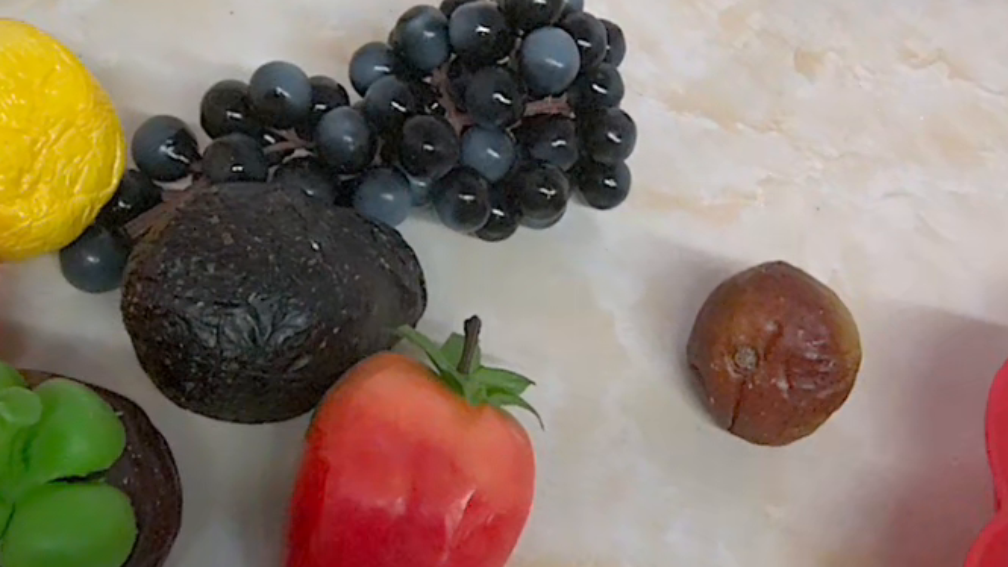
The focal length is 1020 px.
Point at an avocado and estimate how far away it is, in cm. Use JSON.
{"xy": [269, 303], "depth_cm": 24.1}
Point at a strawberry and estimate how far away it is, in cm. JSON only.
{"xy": [411, 523], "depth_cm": 23.5}
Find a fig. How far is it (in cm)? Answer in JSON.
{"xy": [773, 347], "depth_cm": 29.8}
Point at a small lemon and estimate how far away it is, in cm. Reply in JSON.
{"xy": [0, 140], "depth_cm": 24.4}
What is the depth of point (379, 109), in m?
0.301
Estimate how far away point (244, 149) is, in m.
0.284
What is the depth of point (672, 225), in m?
0.368
